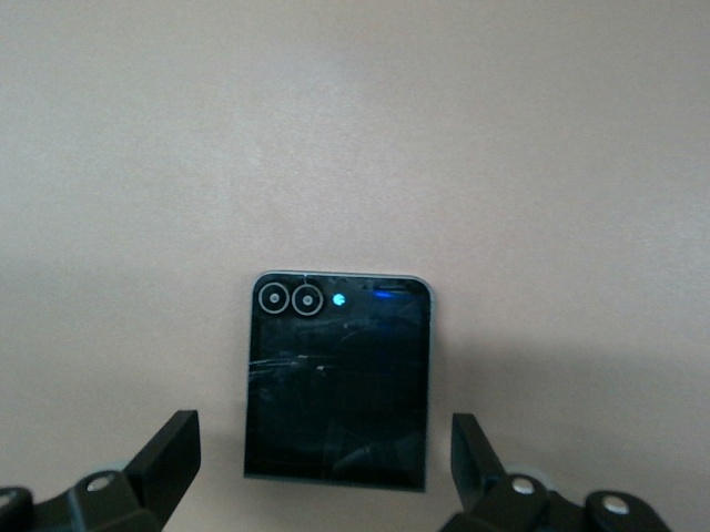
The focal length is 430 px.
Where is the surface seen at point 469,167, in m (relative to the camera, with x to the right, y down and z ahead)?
(0.046, -0.041, 0.178)

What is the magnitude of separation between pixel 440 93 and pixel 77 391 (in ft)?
0.678

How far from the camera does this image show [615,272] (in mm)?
172

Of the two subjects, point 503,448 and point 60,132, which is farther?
point 60,132

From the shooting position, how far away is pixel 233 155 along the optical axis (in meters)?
0.187

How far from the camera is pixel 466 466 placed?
129 millimetres

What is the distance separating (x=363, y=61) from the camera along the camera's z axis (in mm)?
183

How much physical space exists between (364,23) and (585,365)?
170 mm

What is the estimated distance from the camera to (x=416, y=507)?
177 mm

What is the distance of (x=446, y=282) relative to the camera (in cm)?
17.8

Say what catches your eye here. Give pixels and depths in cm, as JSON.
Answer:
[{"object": "small squarish black phone", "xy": [338, 382], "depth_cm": 17.0}]

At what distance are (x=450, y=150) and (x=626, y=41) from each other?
0.271 feet

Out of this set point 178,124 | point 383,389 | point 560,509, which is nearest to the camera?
point 560,509

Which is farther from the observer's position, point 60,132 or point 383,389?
point 60,132

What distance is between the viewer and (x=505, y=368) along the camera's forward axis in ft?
0.574

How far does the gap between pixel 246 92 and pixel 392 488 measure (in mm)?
176

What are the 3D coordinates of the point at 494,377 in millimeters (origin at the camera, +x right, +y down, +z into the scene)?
(56, 45, 175)

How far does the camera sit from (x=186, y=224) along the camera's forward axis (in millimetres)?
188
